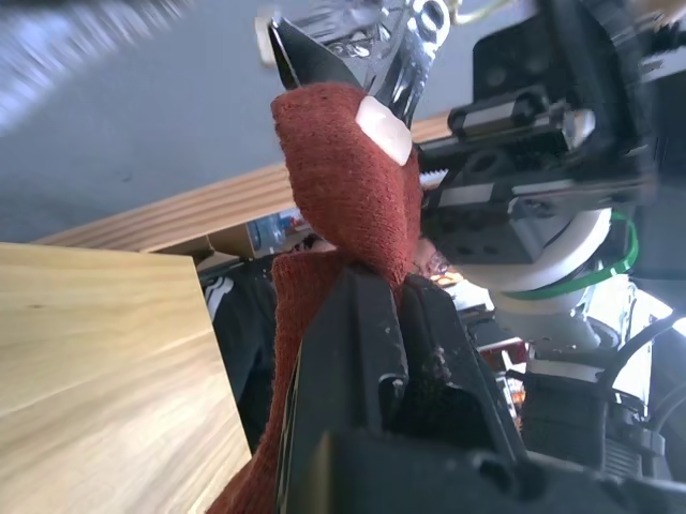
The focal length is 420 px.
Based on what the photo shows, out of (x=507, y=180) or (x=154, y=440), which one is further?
(x=154, y=440)

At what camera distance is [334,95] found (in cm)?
10.0

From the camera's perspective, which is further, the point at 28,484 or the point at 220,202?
the point at 220,202

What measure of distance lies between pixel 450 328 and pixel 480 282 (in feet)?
0.347

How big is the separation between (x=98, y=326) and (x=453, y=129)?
1.047 ft

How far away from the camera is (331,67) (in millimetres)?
124

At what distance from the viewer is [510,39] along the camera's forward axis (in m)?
0.141

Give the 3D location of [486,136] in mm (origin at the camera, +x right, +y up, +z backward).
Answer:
(46, 40, -139)

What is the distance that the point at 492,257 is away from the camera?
0.149m

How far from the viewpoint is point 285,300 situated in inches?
3.85

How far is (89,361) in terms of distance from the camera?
310 millimetres

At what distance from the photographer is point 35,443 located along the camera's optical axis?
0.814 feet

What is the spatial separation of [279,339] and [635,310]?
0.634 feet

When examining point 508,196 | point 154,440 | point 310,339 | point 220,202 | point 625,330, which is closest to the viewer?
point 310,339

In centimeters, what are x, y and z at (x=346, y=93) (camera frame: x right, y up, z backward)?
(0.0, 3.9, -10.2)

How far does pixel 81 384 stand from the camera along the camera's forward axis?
11.62 inches

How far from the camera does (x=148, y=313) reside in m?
0.395

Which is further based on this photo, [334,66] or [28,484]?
[28,484]

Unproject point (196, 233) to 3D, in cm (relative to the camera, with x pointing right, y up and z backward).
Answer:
(-20.2, 3.0, -56.6)

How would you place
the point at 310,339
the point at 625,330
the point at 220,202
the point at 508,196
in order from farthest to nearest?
the point at 220,202, the point at 625,330, the point at 508,196, the point at 310,339

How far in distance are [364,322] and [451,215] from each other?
0.248 ft

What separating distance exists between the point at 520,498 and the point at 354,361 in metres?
0.028

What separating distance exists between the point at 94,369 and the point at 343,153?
1.011 ft
